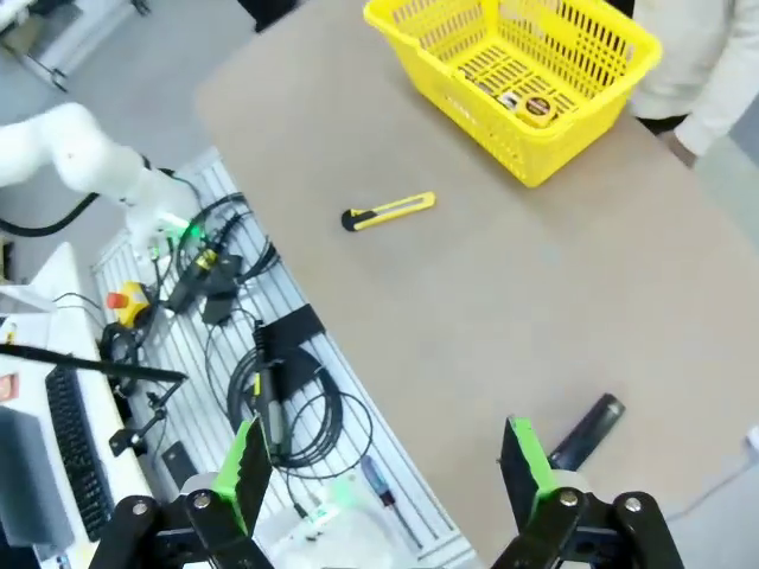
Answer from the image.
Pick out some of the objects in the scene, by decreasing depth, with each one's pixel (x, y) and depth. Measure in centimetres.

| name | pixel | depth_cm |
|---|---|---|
| black keyboard | [87, 479] | 73.1 |
| screwdriver | [377, 483] | 66.8 |
| yellow utility knife | [352, 219] | 63.8 |
| yellow plastic basket | [584, 57] | 52.7 |
| black cylindrical object | [591, 430] | 44.9 |

